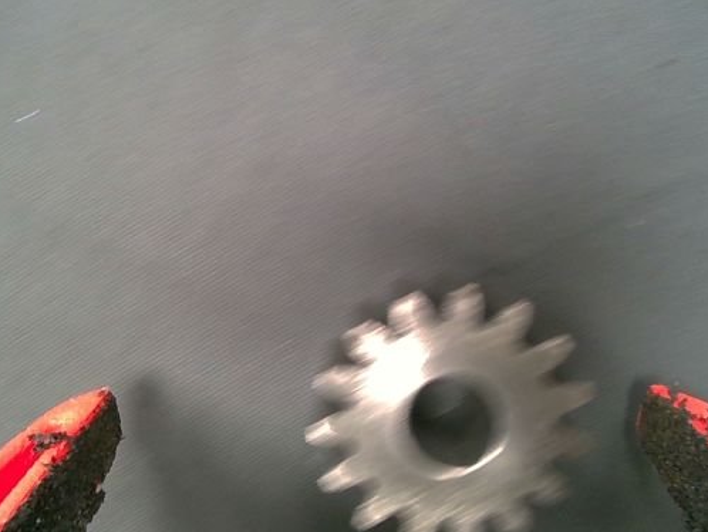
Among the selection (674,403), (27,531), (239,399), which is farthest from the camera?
(239,399)

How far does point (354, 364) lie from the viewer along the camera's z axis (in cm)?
10.8

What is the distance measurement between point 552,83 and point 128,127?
8.1 cm

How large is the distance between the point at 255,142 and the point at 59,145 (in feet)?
0.129

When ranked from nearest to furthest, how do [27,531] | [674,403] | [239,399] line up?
[27,531], [674,403], [239,399]

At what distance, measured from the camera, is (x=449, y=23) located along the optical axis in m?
0.102

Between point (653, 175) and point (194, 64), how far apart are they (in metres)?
0.090

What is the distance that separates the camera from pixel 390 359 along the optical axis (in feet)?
0.288

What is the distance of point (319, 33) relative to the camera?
4.02 inches

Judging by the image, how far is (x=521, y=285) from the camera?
0.106 m

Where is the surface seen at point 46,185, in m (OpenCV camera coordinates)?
(-0.061, -0.016, 0.106)

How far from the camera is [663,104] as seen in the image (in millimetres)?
103

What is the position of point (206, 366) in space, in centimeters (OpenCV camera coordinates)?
(-3.0, 2.0, 10.9)

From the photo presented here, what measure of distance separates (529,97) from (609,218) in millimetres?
28

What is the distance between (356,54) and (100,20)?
5.0cm

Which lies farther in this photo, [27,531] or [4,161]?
[4,161]

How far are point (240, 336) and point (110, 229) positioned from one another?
33 mm

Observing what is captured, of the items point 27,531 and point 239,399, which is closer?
point 27,531

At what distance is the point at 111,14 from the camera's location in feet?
0.335

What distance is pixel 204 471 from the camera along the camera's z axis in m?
0.111

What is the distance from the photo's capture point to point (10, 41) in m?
0.104

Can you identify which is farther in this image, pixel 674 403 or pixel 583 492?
pixel 583 492

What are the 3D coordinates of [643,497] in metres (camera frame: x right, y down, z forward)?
(0.057, 0.046, 0.109)
